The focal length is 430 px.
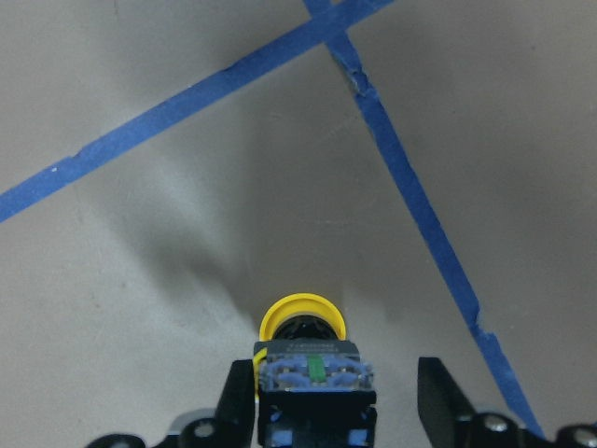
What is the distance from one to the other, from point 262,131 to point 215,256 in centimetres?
5.9

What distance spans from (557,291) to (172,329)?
0.183 meters

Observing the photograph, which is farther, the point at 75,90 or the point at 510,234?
the point at 510,234

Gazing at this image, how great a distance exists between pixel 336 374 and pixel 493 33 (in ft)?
0.514

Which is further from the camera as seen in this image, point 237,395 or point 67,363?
point 67,363

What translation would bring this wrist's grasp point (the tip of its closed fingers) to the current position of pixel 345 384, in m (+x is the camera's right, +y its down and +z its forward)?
(0.001, -0.010, -0.031)

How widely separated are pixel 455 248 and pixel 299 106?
0.096 metres

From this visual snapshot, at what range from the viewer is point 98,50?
0.175 m

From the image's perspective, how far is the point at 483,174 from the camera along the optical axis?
196mm

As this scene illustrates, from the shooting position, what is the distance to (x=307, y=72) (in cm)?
18.3

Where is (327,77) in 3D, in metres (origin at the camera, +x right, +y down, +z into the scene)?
(0.011, -0.063, 0.184)

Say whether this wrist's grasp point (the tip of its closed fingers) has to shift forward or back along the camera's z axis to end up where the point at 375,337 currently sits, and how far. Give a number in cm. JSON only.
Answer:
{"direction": "forward", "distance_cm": 4.5}

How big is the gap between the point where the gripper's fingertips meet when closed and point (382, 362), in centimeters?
5.5

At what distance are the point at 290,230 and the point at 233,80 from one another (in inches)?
2.67

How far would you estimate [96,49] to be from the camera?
0.175 meters

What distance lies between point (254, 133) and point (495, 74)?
0.356 ft

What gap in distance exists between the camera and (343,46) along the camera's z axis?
0.182m

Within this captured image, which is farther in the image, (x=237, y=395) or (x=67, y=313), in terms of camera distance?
(x=67, y=313)

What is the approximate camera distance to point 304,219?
0.633 feet

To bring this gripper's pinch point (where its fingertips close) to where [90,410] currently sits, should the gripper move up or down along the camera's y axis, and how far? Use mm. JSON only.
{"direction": "down", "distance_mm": 28}

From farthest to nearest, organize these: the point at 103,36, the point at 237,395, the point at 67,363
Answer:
the point at 67,363
the point at 103,36
the point at 237,395

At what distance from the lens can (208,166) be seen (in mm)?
186

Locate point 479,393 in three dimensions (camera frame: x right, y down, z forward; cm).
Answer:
(8.9, 8.3, 21.4)

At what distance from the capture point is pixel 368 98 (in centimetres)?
18.6

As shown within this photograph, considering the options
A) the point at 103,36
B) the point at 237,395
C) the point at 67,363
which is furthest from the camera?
the point at 67,363

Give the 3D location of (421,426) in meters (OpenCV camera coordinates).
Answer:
(0.060, 0.099, 0.215)

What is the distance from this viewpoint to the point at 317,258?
196mm
